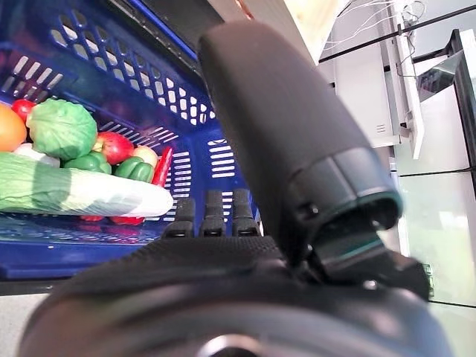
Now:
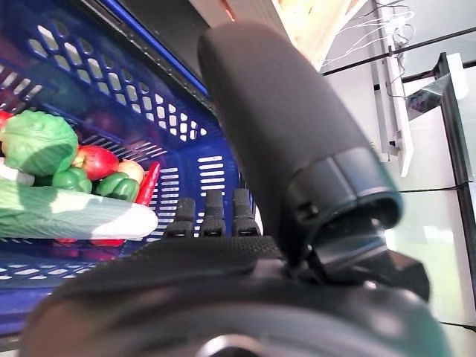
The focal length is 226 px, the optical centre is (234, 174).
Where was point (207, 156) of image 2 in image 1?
[217, 139]
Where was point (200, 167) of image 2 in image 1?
[210, 150]
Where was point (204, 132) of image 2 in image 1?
[213, 115]
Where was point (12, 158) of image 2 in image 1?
[40, 142]
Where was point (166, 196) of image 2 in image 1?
[179, 179]
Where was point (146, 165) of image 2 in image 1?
[159, 150]
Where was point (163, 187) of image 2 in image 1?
[176, 170]
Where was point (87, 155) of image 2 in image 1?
[105, 141]
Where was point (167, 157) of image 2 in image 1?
[179, 141]
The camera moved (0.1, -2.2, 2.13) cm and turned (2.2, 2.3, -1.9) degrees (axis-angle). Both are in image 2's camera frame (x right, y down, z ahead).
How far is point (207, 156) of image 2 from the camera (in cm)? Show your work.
In image 1: (217, 139)
Lens distortion: small
With the camera's turn undone = (217, 139) rotated by (-2.2, -2.3, 1.9) degrees = (209, 147)
Shift in y = 147 - 156 = -9 px, too small to triangulate
Estimated depth ≈ 46.8 cm
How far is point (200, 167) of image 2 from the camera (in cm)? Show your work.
In image 1: (210, 150)
Lens distortion: small
With the camera's turn undone = (210, 150) rotated by (-2.2, -2.3, 1.9) degrees = (202, 158)
Shift in y = 158 - 167 = -9 px, too small to triangulate
Estimated depth ≈ 47.4 cm
